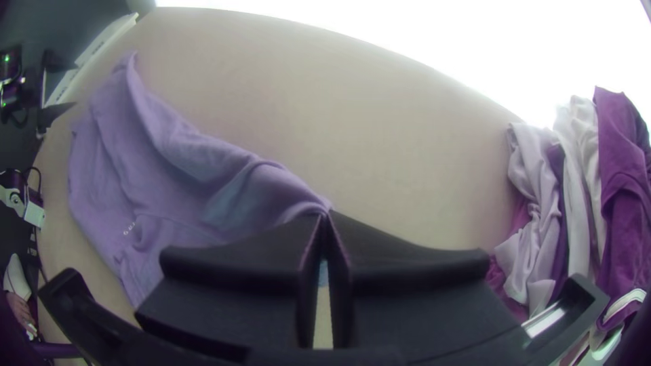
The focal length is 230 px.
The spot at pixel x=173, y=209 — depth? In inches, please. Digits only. 8.4
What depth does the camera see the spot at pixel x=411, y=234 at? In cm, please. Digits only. 21.8
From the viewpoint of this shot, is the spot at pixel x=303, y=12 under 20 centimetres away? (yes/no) no
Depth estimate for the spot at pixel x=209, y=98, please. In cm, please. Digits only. 30.1
